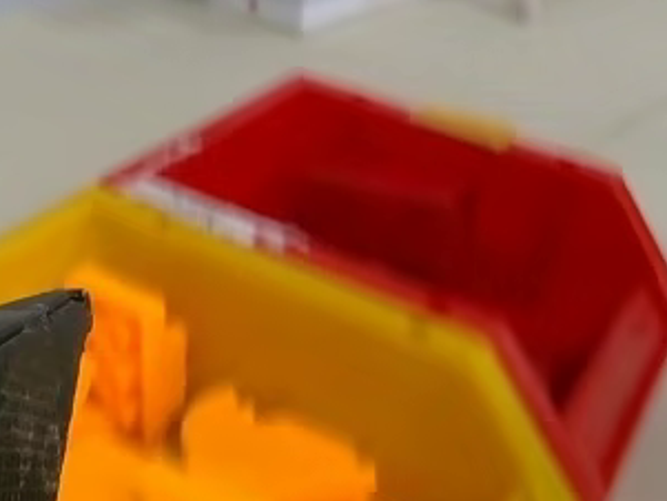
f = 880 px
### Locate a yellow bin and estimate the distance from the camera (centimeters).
(481, 488), 22.8 centimeters

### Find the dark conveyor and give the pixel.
Not in the image

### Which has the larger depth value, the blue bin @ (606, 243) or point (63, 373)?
Blue bin not found

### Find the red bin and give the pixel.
(570, 233)

